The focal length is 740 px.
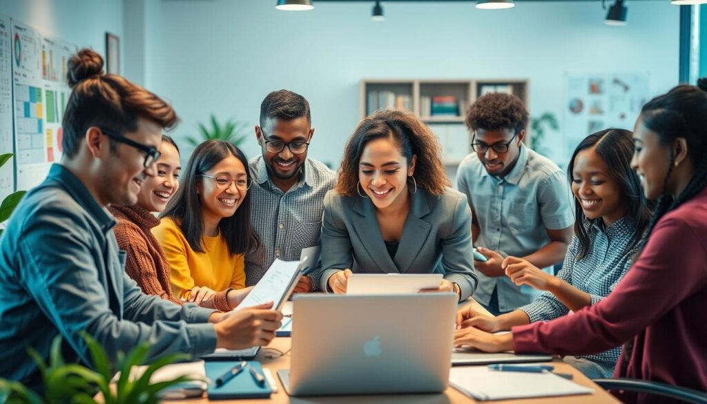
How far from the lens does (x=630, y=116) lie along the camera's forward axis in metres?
7.35

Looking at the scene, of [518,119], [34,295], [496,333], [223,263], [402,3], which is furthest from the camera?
[402,3]

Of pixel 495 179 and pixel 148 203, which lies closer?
pixel 148 203

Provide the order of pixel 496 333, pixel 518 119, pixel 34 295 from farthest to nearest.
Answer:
1. pixel 518 119
2. pixel 496 333
3. pixel 34 295

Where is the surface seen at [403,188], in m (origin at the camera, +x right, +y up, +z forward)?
(0.18, 0.05, 2.72)

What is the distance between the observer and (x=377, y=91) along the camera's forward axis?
23.3 feet

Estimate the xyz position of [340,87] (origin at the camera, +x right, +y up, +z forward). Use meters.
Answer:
(-0.12, 1.10, 7.13)

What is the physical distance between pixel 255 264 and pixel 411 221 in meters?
0.63

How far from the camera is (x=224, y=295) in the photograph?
8.03 feet

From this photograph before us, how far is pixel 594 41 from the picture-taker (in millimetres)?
7273

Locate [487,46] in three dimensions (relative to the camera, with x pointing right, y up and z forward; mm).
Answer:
(1307, 1512, 7207)

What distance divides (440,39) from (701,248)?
5719 mm

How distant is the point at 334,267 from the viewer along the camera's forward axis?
8.84ft

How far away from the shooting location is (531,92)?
7289 mm

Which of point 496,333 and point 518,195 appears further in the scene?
point 518,195

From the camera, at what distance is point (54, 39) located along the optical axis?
4555mm

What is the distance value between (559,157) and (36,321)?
6.37 metres

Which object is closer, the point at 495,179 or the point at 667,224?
the point at 667,224

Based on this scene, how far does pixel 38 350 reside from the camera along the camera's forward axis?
1656 mm

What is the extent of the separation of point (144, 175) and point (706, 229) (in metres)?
1.33

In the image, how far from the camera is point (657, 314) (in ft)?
5.86

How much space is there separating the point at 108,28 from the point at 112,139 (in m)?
4.60

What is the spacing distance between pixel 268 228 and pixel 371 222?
1.34 ft
